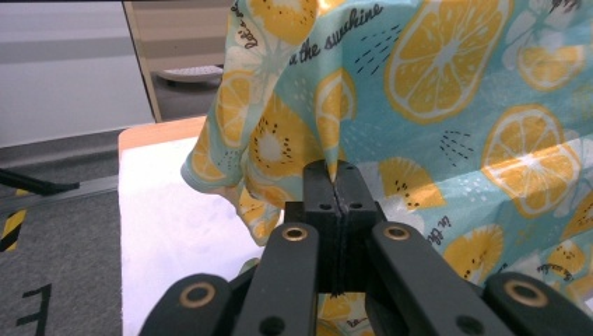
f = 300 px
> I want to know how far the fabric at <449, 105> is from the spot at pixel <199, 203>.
Around 312 millimetres, point to point.
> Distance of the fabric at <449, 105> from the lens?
129 millimetres.
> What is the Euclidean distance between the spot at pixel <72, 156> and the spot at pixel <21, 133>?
Somewhere around 191 millimetres.
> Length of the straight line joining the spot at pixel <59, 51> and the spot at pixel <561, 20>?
1493 millimetres
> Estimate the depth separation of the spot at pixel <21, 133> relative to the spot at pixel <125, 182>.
The spot at pixel <21, 133> is 865 millimetres farther back.
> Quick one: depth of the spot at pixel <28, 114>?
Roughly 1224 millimetres from the viewpoint.
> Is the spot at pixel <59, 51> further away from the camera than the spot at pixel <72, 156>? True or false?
false
